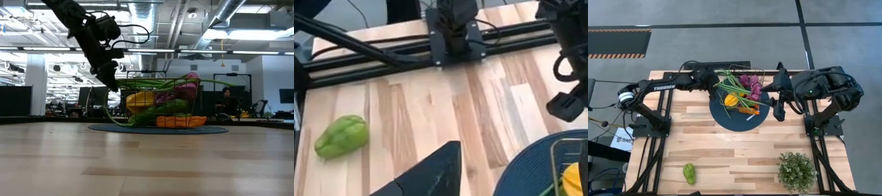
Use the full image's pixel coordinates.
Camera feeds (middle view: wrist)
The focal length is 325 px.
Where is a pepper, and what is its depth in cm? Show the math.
Location: (340, 135)
Opposite edges: (315, 150), (366, 124)
Size in pixels = √((366 − 315)² + (150 − 124)²) = 57 px
Physical size ≈ 10.4 cm
Distance = focal length × physical size ÷ size in pixels = 325 × 10.4 ÷ 57 = 59.3 cm
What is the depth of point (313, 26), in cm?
65.4
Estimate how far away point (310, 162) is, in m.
0.62
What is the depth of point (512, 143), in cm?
63.7
